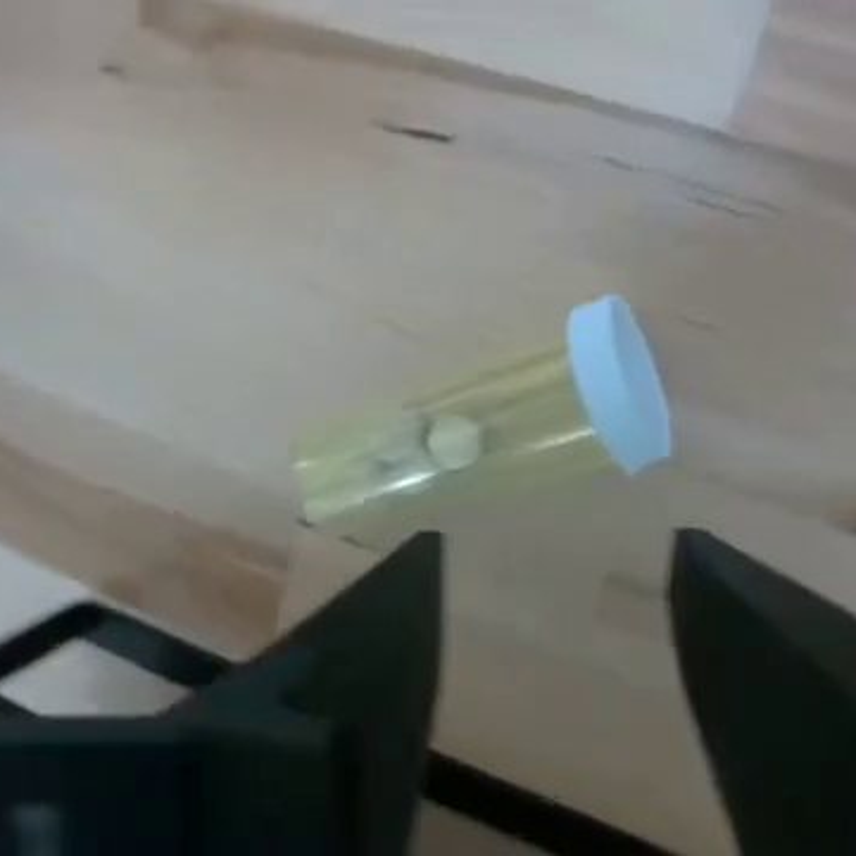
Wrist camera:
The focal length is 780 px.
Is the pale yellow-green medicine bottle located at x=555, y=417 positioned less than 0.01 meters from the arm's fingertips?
nope
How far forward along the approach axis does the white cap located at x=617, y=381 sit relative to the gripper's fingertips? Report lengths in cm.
1.5 centimeters forward.
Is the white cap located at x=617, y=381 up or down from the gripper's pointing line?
Up.
